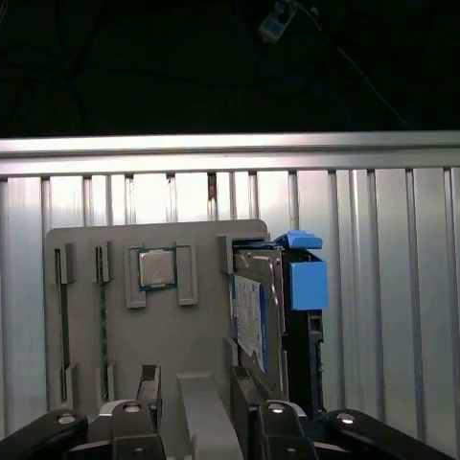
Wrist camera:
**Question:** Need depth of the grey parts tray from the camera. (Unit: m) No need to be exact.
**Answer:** approximately 0.35 m

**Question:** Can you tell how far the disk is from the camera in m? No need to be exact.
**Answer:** approximately 0.28 m

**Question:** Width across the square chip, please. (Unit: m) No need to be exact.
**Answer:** approximately 0.03 m

